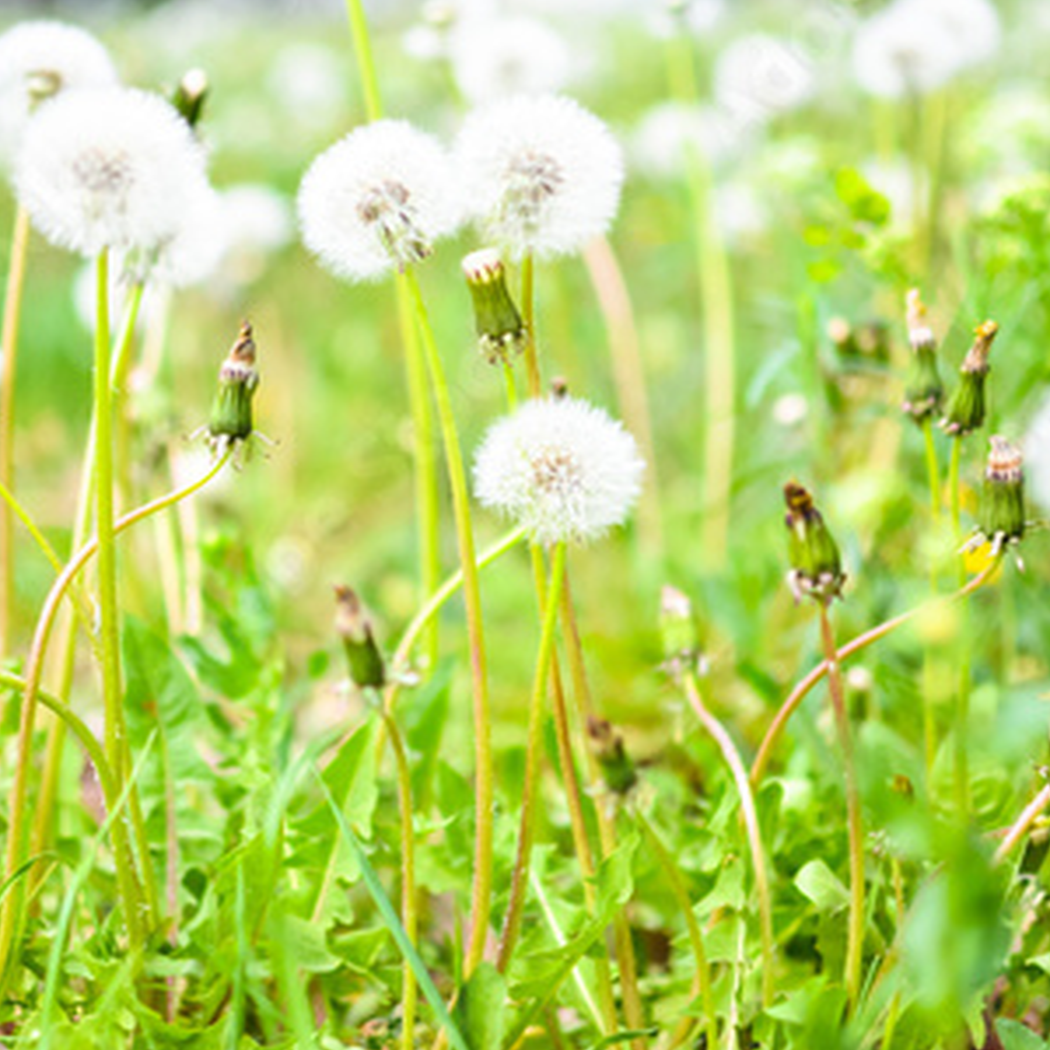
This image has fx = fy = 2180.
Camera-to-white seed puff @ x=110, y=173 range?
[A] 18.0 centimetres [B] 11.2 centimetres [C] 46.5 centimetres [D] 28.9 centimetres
C
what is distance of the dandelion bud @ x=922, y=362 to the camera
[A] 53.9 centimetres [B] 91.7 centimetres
A
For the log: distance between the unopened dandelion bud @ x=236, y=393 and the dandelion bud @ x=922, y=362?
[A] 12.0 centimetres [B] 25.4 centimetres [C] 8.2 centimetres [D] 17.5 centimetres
D
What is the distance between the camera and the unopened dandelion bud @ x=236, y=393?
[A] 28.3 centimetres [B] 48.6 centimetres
B
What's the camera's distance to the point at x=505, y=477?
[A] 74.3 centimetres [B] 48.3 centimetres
B
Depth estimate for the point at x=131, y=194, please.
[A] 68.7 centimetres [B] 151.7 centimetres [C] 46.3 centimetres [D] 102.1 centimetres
C
